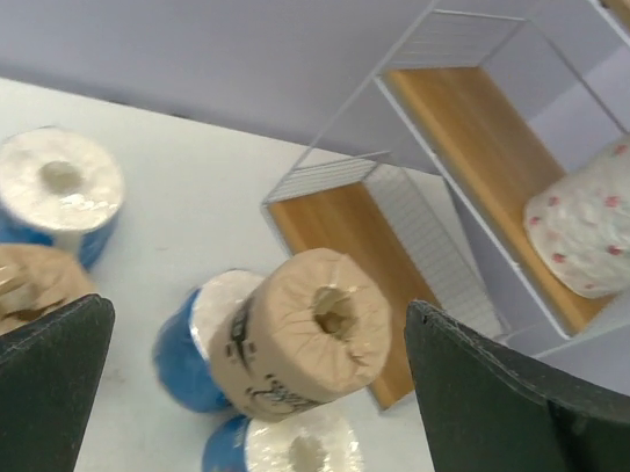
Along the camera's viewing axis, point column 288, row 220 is 66 centimetres out.
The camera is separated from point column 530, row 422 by 8 centimetres.
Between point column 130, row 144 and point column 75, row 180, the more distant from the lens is point column 130, row 144.
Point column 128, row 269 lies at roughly 52 centimetres from the camera.
